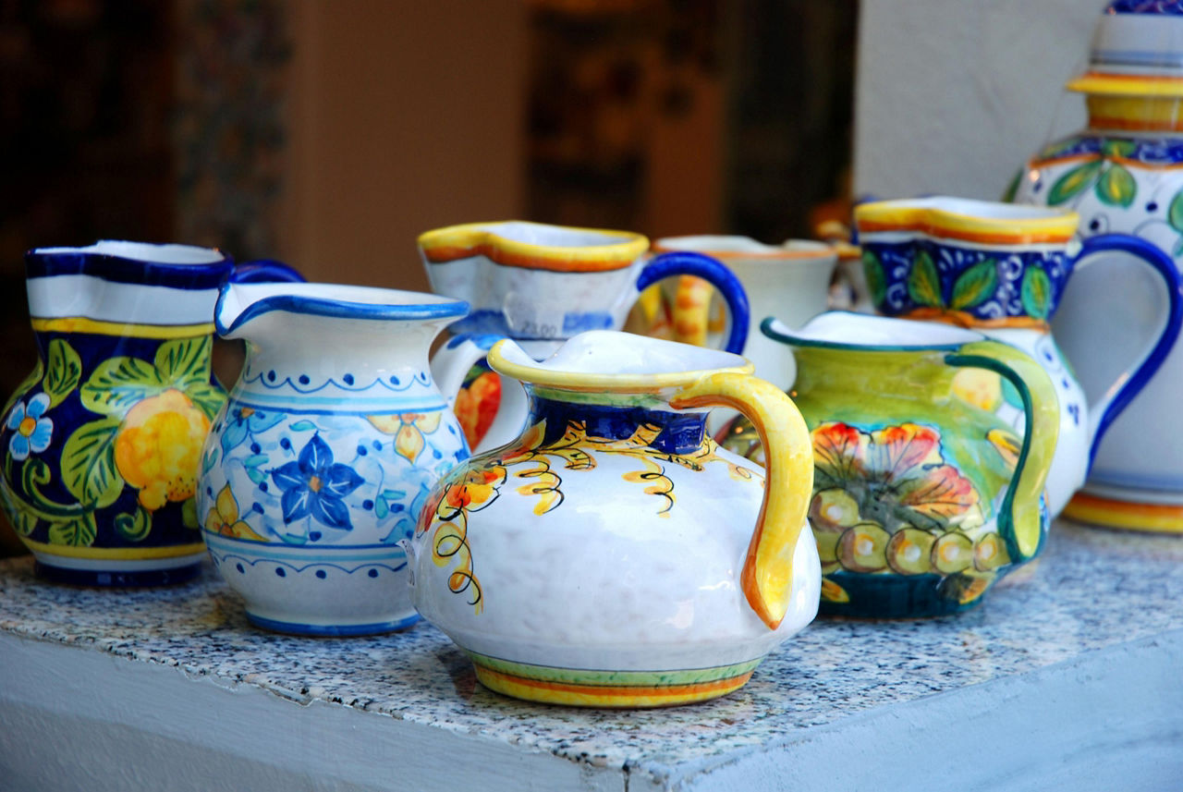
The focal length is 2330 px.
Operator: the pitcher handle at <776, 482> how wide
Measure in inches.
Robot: 0.8
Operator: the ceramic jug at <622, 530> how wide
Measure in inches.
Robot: 6.8
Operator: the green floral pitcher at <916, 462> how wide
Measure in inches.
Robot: 5.9
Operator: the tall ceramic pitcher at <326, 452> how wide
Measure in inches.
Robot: 4.7
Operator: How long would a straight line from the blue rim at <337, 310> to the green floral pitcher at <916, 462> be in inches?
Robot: 11.6
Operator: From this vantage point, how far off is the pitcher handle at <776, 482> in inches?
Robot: 38.3
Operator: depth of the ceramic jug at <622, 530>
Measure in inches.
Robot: 38.2
